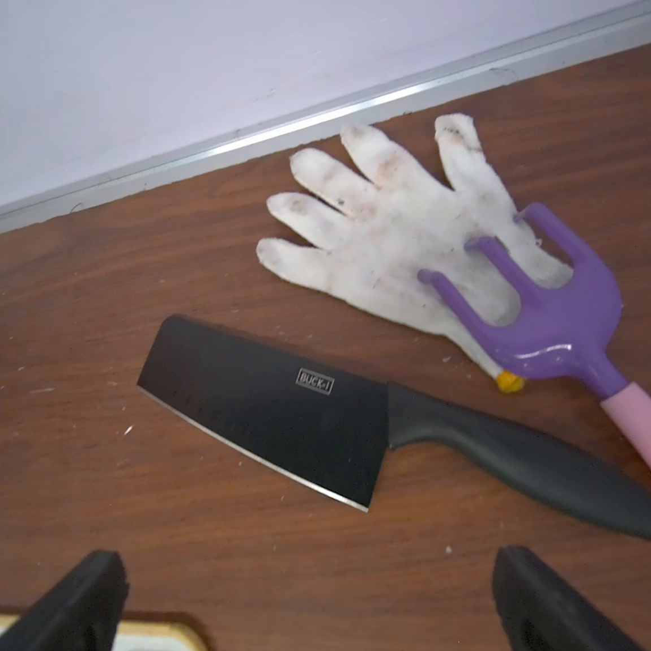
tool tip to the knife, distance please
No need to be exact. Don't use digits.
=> Fourteen centimetres.
